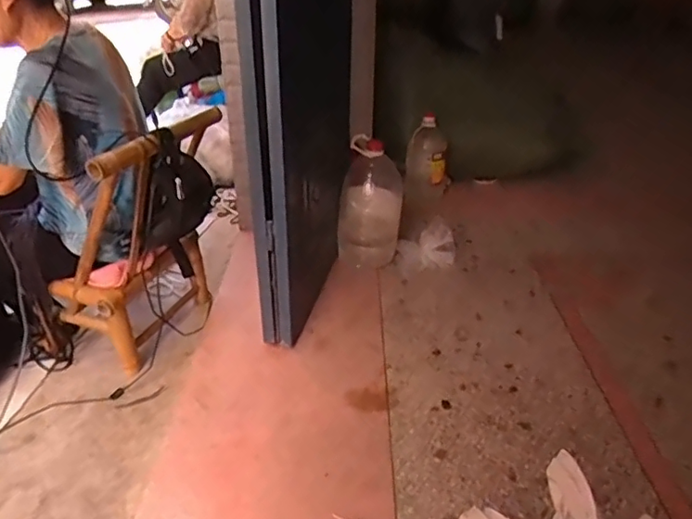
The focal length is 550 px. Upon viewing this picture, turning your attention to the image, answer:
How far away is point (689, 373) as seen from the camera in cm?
140.8

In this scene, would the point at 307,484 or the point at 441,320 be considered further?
the point at 441,320

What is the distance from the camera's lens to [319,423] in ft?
3.977

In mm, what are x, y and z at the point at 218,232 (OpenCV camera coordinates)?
(-483, -104, 2103)

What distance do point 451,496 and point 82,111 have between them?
108.3 cm

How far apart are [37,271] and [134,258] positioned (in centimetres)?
22.1

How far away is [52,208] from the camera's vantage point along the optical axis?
1.263m

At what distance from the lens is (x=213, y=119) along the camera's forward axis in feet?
4.590

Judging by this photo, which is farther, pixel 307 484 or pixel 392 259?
pixel 392 259

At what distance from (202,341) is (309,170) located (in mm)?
602

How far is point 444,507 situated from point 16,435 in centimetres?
96.1

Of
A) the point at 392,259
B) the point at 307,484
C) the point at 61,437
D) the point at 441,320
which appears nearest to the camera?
the point at 307,484

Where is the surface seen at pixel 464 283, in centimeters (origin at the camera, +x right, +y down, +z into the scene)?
(37.8, 7.6, 177.3)

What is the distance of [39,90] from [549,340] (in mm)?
1367

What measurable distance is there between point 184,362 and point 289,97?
828mm

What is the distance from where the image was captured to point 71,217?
1275 mm

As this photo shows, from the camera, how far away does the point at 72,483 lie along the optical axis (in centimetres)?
113.0

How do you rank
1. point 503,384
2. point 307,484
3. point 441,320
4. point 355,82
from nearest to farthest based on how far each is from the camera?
point 307,484
point 503,384
point 441,320
point 355,82

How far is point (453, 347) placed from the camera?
4.895 feet

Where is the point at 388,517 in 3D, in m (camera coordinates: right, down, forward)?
(0.080, 0.491, 1.054)

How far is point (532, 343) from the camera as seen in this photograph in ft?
5.008

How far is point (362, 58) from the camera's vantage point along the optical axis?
2.286 meters

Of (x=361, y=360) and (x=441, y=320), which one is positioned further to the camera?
(x=441, y=320)
